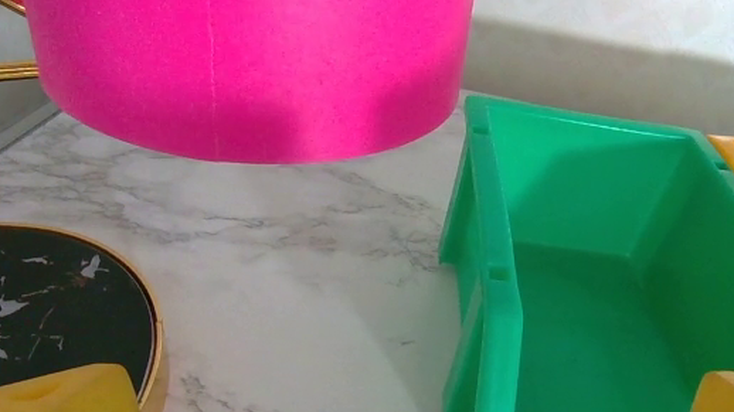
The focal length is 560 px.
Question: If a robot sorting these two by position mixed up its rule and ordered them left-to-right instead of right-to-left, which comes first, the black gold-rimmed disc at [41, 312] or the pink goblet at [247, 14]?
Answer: The black gold-rimmed disc.

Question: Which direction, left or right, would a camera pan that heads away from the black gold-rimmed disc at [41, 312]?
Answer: Right.

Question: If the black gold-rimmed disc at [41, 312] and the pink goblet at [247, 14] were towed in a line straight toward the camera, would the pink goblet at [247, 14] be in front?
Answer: Yes.

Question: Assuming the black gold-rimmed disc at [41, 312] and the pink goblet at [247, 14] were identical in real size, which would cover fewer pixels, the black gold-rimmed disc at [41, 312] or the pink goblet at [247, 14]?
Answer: The black gold-rimmed disc.

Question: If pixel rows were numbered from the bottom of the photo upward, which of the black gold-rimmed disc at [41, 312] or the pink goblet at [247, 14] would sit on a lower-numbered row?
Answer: The black gold-rimmed disc.

